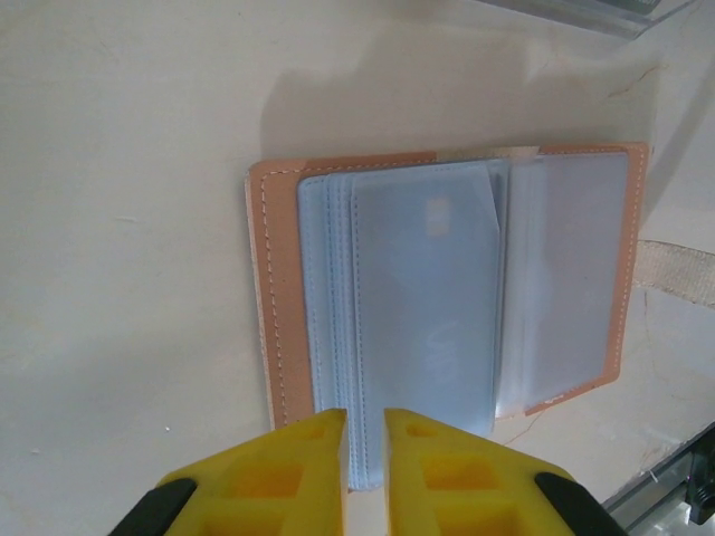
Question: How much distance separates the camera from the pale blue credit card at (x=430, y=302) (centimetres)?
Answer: 12.8 cm

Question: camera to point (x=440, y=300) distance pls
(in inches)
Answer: 5.1 in

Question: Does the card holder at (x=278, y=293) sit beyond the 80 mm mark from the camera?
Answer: yes

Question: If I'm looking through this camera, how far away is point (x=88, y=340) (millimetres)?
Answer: 97 mm

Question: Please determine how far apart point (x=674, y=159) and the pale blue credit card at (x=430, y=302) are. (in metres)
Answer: 0.162 m

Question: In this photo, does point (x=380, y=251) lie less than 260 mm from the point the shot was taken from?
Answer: yes

